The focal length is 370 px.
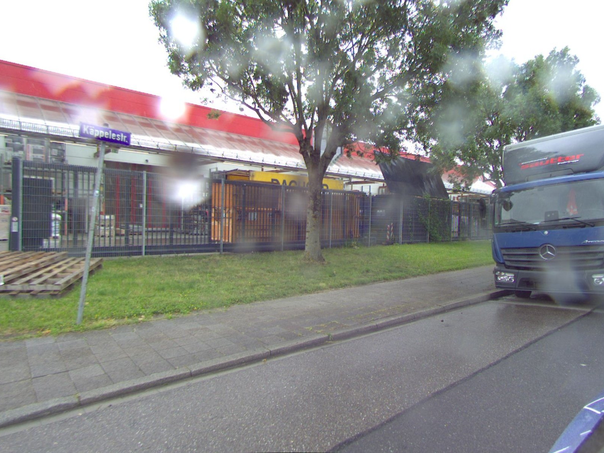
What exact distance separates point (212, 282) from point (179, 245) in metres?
4.11

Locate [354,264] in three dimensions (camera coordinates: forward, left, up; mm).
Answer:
(11545, -1592, -1107)

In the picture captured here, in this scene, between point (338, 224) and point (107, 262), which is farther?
point (338, 224)

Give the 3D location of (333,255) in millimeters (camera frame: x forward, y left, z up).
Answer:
(13107, -1087, -985)

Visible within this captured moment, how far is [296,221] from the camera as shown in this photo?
15326 mm

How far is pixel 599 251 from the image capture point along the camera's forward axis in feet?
22.3

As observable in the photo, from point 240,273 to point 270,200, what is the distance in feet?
17.4

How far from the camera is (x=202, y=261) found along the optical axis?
411 inches

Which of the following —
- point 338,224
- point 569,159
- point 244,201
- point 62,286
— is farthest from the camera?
point 338,224

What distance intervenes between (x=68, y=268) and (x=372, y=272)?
716cm

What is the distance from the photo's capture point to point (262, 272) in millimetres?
9388

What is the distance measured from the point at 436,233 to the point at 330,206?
8182mm

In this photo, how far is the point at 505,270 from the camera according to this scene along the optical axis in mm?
7995

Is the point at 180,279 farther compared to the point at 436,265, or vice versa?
the point at 436,265

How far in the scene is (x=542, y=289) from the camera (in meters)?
7.30

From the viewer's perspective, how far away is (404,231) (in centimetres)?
1920

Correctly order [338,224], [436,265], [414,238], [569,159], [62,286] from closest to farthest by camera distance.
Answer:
[62,286] < [569,159] < [436,265] < [338,224] < [414,238]

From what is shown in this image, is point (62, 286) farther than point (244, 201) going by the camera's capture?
No

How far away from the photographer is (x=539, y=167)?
26.0ft

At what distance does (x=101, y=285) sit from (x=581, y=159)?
31.1ft

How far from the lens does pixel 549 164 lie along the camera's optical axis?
25.5ft

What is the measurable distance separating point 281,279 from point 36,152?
17923 millimetres

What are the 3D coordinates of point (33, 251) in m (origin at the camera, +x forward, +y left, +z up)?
(8.35, 6.08, -0.54)
